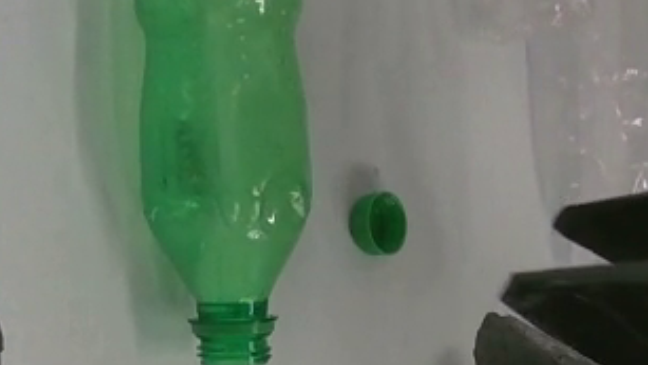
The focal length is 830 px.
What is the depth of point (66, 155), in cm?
28.5
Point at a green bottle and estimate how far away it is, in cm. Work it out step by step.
Location: (226, 178)
Edges: (142, 142), (307, 136)
Size in the image = √((307 − 142)² + (142 − 136)²) = 165 px
True size ≈ 5.9 cm
Depth = focal length × true size ÷ size in the image = 830 × 5.9 ÷ 165 = 29.7 cm
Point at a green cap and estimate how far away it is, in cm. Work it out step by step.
Location: (376, 214)
Edges: (377, 193), (377, 254)
Size in the image = 254 − 193 = 61 px
True size ≈ 2.9 cm
Depth = focal length × true size ÷ size in the image = 830 × 2.9 ÷ 61 = 39.5 cm
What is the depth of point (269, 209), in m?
0.285
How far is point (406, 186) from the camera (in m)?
0.420
